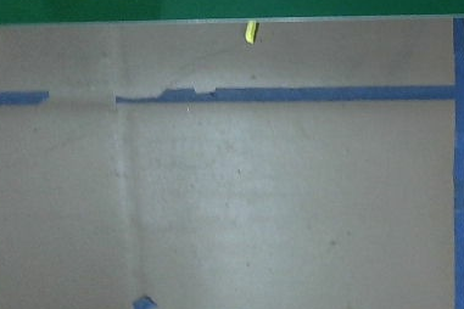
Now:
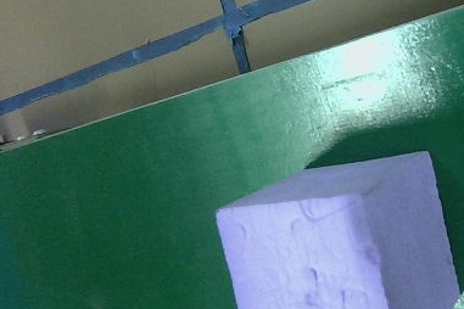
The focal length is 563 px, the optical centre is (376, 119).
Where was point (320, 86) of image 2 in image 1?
out of view
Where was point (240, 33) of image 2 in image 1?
out of view
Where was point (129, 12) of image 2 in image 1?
out of view
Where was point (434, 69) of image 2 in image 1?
out of view
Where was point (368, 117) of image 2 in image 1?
out of view
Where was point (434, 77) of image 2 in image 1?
out of view
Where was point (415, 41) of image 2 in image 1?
out of view
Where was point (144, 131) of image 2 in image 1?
out of view
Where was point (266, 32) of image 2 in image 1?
out of view
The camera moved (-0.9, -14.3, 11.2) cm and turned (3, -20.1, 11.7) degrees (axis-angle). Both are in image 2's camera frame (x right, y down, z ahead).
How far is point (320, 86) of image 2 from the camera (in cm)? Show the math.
Same point in image 1: out of view, so can't triangulate
Estimated depth ≈ 22.7 cm
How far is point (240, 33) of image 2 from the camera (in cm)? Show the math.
Same point in image 1: out of view, so can't triangulate
Estimated depth ≈ 31.9 cm
